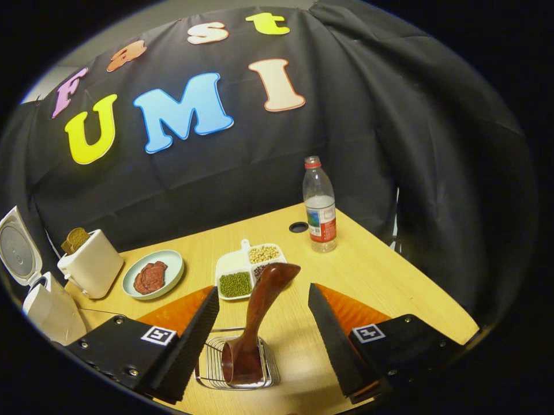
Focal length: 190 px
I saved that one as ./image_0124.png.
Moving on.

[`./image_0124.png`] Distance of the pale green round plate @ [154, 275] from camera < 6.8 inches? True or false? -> False
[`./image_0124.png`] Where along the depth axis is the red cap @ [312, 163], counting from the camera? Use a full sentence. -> The red cap @ [312, 163] appears at a camera distance of 12.9 inches.
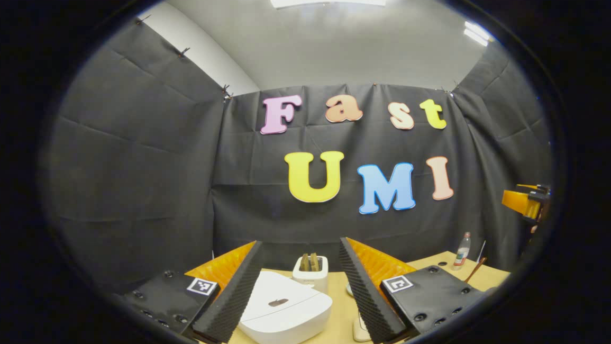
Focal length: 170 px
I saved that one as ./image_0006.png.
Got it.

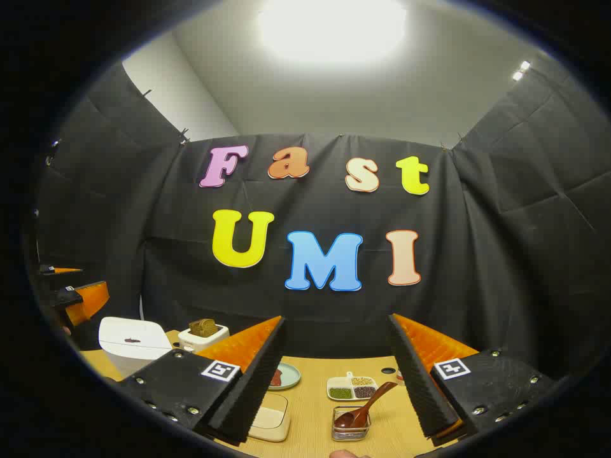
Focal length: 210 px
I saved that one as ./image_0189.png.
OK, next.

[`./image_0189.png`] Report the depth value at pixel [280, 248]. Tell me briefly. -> The range from the camera to pixel [280, 248] is 38.0 inches.
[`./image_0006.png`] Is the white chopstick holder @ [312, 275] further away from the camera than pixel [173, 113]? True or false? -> False
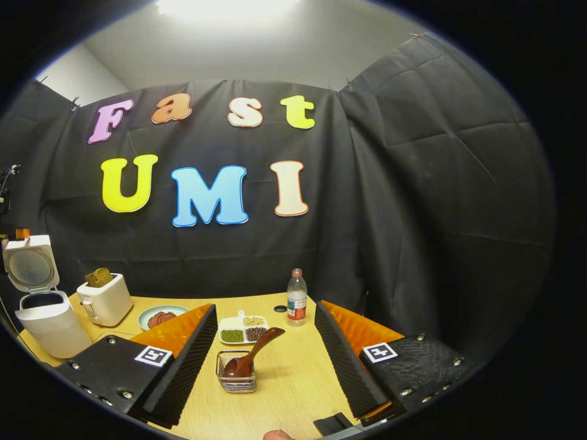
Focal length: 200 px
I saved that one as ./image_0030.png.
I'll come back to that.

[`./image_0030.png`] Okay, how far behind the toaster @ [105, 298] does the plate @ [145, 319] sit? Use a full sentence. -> The depth offset of the plate @ [145, 319] relative to the toaster @ [105, 298] is 3.4 inches.
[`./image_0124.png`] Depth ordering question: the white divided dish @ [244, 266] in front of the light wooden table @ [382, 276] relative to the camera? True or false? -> False
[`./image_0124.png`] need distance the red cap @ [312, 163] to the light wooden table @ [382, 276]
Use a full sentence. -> The 3D distance between the red cap @ [312, 163] and the light wooden table @ [382, 276] comes to 10.7 inches.
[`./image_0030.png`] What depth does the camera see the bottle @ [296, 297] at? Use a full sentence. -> The estimated depth of the bottle @ [296, 297] from the camera is 21.4 inches.
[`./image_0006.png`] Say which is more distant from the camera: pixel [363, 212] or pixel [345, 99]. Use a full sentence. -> In terms of distance to the camera, between pixel [363, 212] and pixel [345, 99] the larger belongs to pixel [345, 99].
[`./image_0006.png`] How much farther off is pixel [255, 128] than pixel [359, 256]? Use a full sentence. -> Pixel [255, 128] sits deeper in the scene than pixel [359, 256], by 42.7 inches.
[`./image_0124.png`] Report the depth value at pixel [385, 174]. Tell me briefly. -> Pixel [385, 174] lies at roughly 23.7 inches from the camera.
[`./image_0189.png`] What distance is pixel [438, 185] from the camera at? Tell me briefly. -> The photo places pixel [438, 185] at a depth of 37.7 inches.
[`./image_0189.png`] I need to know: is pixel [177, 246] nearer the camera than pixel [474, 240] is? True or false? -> False
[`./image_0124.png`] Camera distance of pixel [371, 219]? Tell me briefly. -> The camera sees pixel [371, 219] at a depth of 27.0 inches.
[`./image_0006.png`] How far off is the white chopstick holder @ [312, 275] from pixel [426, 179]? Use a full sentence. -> The straight-line distance between pixel [426, 179] and the white chopstick holder @ [312, 275] is 35.9 inches.
